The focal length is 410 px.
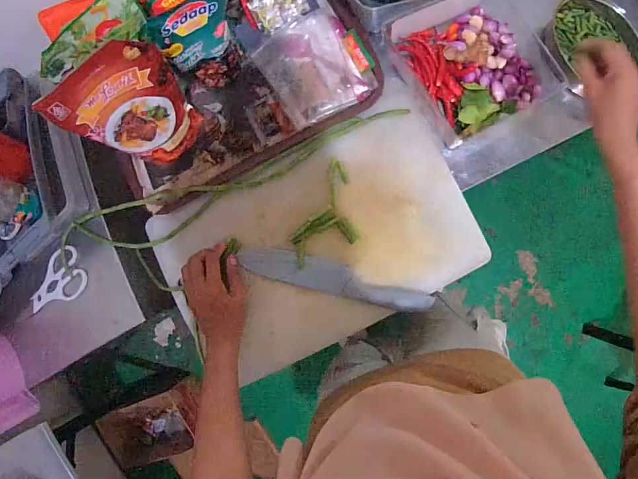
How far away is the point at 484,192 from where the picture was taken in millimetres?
1332

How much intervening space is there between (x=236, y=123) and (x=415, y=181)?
280 mm

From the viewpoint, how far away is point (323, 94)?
565 mm

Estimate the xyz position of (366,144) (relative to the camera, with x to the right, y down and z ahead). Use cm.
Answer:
(6.6, -13.6, 57.2)

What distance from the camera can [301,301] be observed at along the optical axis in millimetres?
555

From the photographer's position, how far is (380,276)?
0.55m

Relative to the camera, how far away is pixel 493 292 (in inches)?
52.43

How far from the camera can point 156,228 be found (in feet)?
1.93

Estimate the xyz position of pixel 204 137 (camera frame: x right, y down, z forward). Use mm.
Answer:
(-179, -153, 596)

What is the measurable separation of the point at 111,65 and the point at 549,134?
63.1cm

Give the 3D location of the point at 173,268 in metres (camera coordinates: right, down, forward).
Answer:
(-0.219, 0.043, 0.585)

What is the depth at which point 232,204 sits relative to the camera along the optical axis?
1.921ft

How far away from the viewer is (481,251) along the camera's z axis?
1.779ft

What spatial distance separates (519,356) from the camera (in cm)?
135.4

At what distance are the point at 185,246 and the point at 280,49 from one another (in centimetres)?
32.3
